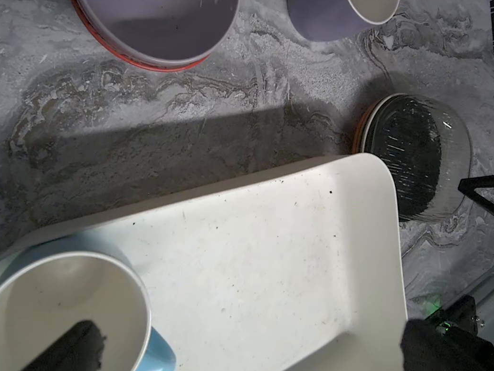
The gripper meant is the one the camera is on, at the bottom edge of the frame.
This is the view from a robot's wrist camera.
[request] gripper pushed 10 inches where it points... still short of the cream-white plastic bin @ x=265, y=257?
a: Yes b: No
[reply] b
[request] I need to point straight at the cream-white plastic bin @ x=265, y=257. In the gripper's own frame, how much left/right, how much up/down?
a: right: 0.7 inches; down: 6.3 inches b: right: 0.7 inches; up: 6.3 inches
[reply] a
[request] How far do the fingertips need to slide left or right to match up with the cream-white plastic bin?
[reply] Right: 0.7 inches
